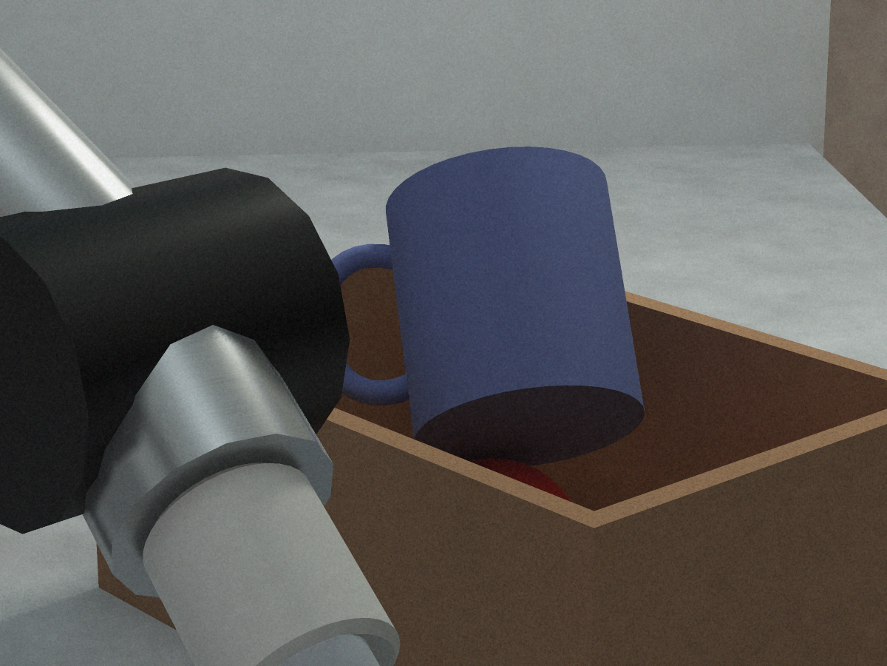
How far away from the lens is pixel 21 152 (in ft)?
2.242

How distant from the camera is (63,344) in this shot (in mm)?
637

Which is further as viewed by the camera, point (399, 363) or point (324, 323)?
point (399, 363)

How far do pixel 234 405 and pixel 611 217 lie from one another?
328 millimetres

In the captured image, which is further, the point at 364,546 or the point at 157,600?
the point at 157,600

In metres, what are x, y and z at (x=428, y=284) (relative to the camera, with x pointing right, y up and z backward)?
(-0.006, 0.019, -0.911)

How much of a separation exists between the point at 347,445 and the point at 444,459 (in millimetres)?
49

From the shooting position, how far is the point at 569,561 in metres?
0.776

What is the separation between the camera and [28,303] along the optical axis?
2.116 ft

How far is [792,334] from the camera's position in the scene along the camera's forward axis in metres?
1.356

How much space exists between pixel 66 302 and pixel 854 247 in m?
0.970

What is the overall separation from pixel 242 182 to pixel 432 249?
8.43 inches

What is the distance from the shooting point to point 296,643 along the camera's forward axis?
608 millimetres

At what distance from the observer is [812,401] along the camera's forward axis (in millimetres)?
936

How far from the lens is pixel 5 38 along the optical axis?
5.719ft

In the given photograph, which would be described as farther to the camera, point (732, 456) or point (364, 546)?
point (732, 456)

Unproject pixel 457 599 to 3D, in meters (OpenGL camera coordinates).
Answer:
(0.005, -0.094, -0.825)
